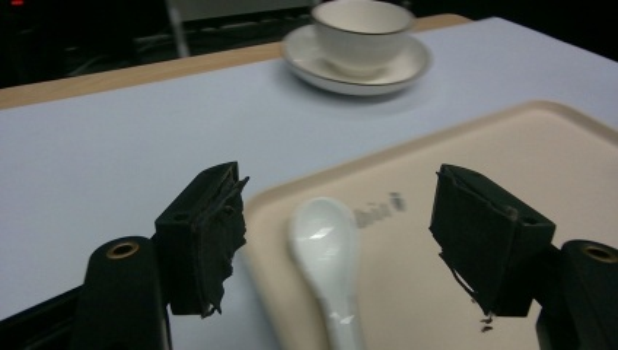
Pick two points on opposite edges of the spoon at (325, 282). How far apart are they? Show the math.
Physical span: about 9.1 cm
Edge pixels: (322, 197), (328, 331)
Apparent span = sqrt((328 - 322)^2 + (331 - 197)^2) = 134 px
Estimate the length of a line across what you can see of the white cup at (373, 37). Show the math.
Physical span: about 9.5 cm
Edge pixels: (317, 37), (405, 37)
Apparent span = 405 - 317 = 88 px
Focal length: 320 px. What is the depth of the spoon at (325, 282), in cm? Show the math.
Depth = focal length * physical span / apparent span = 320 * 9.1 / 134 = 21.7 cm
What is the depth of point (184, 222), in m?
0.068
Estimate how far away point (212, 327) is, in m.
0.182
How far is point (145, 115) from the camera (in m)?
0.326
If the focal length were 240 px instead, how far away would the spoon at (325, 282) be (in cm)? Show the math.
Depth = focal length * physical span / apparent span = 240 * 9.1 / 134 = 16.3 cm
